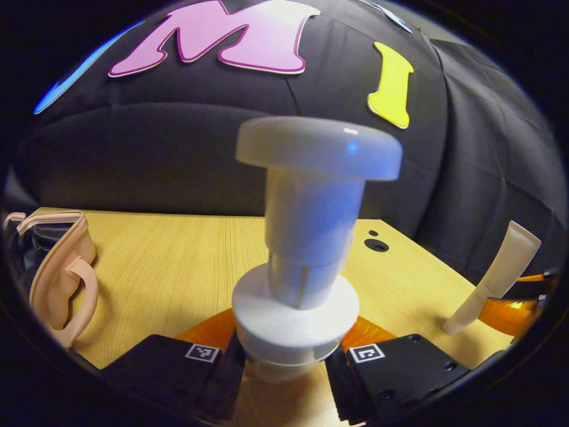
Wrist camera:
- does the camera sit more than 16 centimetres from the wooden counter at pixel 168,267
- Yes
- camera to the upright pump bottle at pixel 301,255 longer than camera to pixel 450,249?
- No
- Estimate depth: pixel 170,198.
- 33.7 centimetres
